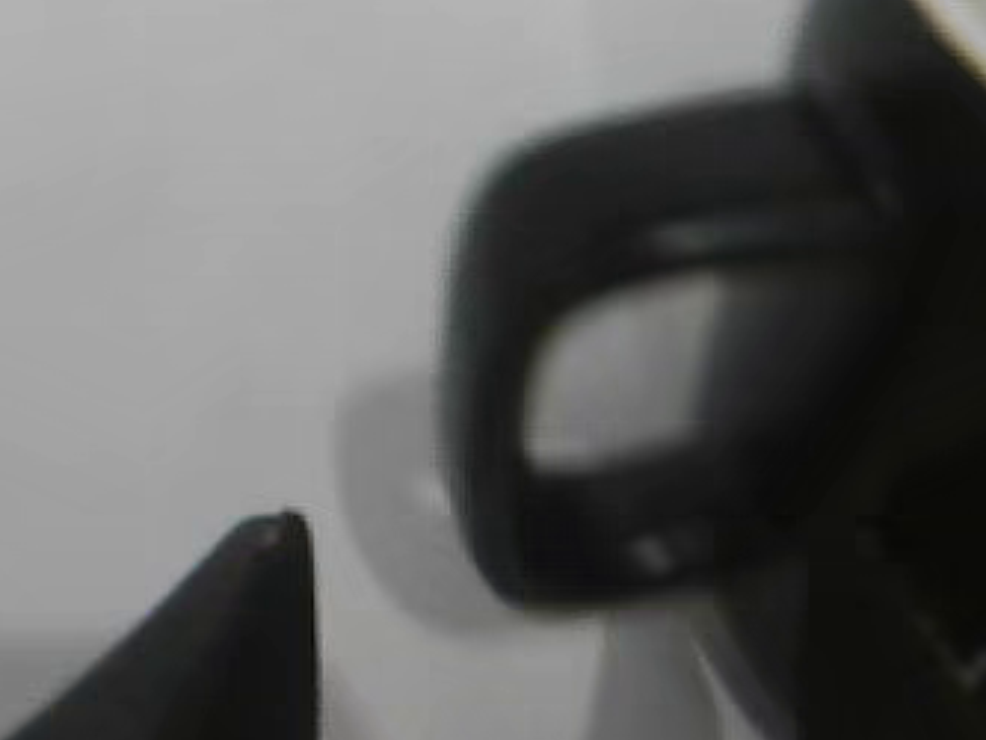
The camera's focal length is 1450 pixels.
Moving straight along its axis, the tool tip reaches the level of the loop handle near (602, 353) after 5.7 centimetres.
